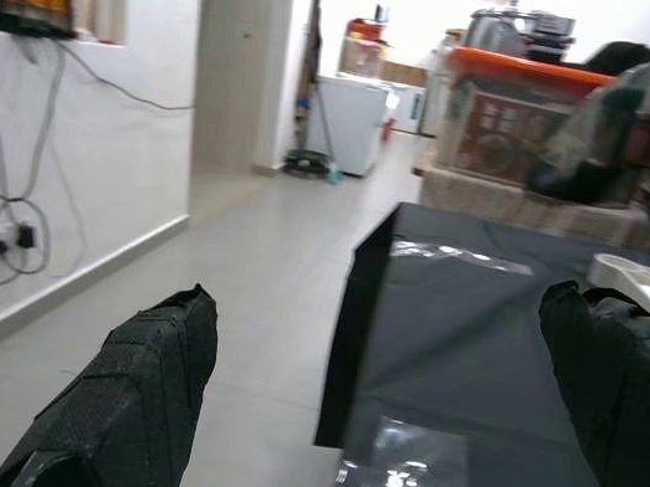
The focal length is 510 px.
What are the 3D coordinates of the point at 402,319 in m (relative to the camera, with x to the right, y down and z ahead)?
(0.070, 0.069, 0.452)

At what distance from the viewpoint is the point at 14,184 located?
1356 millimetres

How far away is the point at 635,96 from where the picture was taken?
3.493ft

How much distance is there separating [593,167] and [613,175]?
0.069m

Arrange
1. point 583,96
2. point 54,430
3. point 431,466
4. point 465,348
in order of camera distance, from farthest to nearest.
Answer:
point 583,96, point 465,348, point 431,466, point 54,430

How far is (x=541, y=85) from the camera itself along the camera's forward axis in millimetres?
1092

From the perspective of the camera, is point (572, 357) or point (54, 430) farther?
point (572, 357)

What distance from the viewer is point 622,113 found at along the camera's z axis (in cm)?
107.7

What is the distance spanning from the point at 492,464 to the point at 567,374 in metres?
0.240

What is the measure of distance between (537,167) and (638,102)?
245mm

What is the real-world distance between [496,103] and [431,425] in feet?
3.139

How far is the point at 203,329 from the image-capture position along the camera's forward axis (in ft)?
0.316

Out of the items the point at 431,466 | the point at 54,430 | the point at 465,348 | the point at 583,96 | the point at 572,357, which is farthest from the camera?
the point at 583,96

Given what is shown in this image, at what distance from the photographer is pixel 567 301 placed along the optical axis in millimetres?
94

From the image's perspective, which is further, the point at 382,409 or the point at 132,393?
the point at 382,409

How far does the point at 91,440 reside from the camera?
61 millimetres

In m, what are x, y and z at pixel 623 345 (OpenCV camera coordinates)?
(0.046, 0.016, 0.077)

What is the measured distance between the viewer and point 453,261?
610mm

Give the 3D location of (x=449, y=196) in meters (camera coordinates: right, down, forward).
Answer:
(0.290, -0.108, 1.169)

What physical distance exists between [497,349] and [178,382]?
15.42 inches

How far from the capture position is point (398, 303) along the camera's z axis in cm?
48.3

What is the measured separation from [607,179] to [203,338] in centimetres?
123.8
